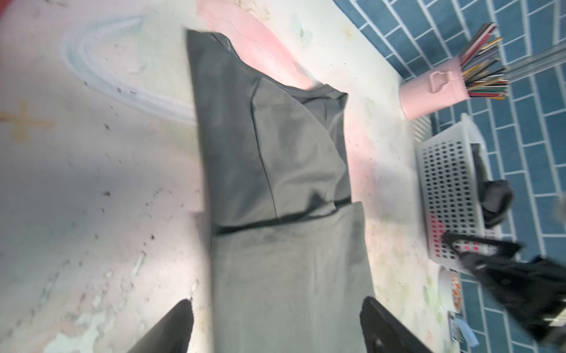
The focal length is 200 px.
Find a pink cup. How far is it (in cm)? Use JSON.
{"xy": [431, 92], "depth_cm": 46.1}
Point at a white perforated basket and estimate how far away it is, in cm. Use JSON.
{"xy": [452, 207], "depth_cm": 44.1}
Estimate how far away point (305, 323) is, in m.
0.223
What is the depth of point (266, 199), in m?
0.206
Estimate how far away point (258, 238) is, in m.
0.199
